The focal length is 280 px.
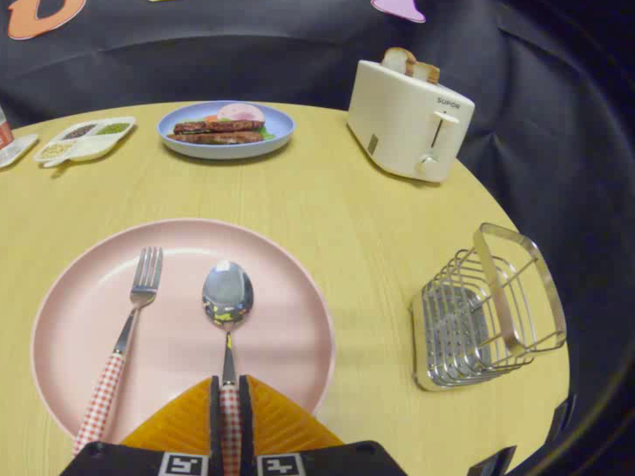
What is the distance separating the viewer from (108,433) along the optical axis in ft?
0.282

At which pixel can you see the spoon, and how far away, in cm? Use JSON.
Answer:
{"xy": [227, 292], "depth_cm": 17.7}

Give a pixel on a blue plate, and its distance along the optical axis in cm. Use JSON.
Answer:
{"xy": [226, 147], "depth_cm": 29.9}

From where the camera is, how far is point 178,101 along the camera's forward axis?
0.550m

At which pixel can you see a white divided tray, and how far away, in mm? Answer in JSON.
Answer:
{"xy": [84, 141], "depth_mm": 295}

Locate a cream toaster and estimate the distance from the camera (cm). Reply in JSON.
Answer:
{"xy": [409, 121], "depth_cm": 31.7}

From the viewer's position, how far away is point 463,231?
34.2 cm

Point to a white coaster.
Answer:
[6, 156]

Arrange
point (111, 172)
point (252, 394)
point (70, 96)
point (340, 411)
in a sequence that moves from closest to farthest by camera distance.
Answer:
point (252, 394) < point (340, 411) < point (111, 172) < point (70, 96)

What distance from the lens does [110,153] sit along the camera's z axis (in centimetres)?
30.6

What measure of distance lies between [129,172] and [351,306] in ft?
1.006

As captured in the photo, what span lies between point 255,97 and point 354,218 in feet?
1.684

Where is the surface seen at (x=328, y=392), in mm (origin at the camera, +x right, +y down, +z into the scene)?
(15, 115, 160)

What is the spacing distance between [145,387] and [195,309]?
73mm

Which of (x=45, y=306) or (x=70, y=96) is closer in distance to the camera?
(x=45, y=306)

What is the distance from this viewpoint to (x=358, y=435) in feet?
0.455

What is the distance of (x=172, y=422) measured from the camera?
74 mm

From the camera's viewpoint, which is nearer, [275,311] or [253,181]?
[275,311]

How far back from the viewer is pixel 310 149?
1.311 feet

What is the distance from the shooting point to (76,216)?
212mm

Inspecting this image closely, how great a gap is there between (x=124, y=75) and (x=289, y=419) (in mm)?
781

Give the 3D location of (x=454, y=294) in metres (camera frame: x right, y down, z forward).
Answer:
(0.107, 0.044, 0.189)
